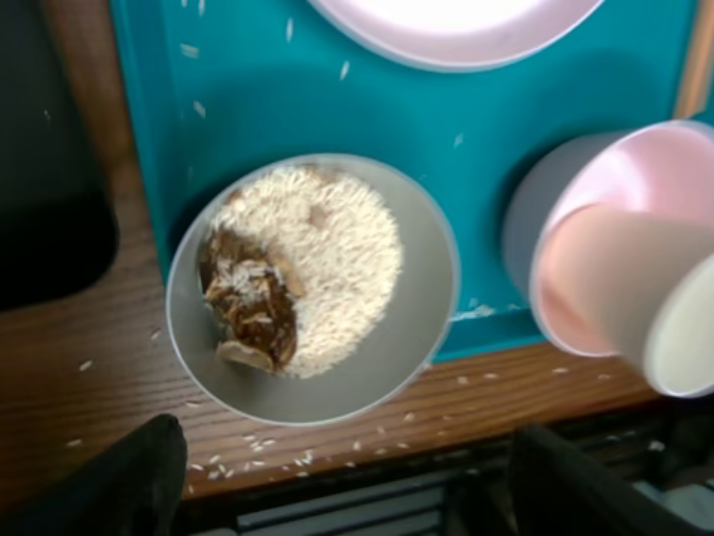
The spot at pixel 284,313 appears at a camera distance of 214 millimetres.
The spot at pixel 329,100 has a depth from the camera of 210 millimetres.
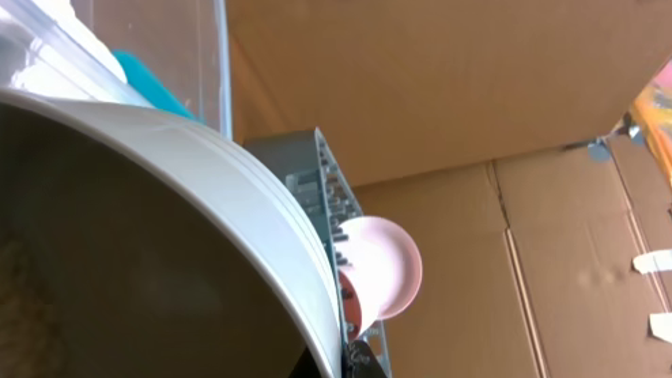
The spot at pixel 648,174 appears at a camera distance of 1134 millimetres.
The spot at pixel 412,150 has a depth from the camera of 1076 millimetres.
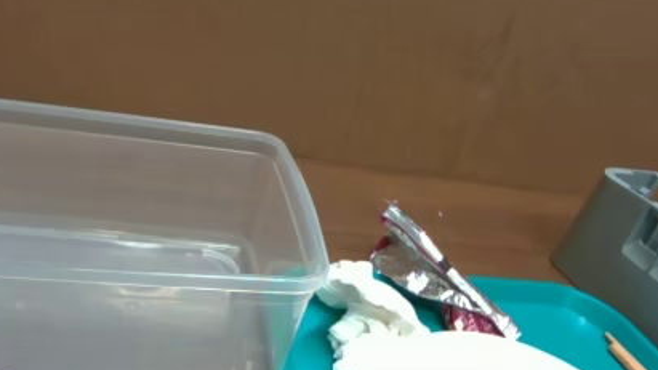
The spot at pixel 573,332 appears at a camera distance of 434 millimetres.
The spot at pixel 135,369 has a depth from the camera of 245 millimetres.
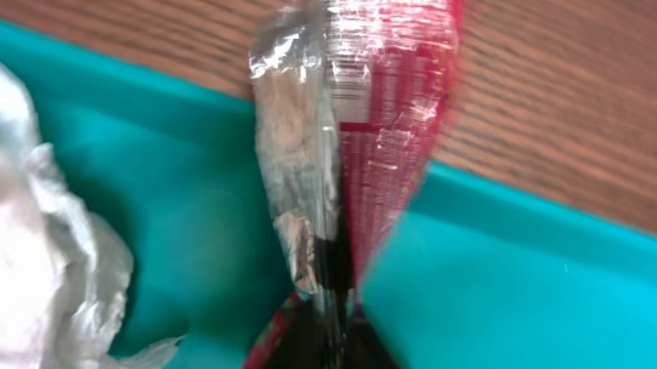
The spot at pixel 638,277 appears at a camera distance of 130 millimetres.
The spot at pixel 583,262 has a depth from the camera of 128 millimetres.
